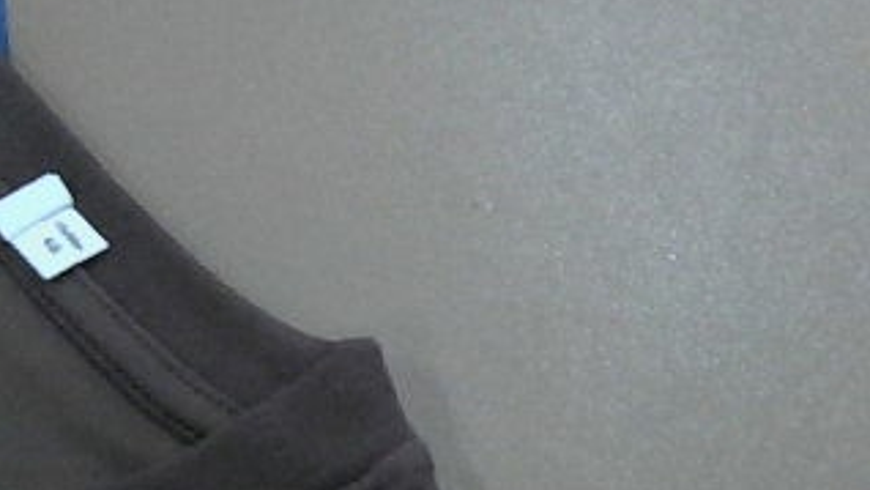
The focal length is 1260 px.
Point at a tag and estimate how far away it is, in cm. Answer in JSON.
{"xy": [36, 214], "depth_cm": 21.2}
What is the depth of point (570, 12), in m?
0.23
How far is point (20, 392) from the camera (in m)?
0.20
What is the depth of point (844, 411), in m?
0.19
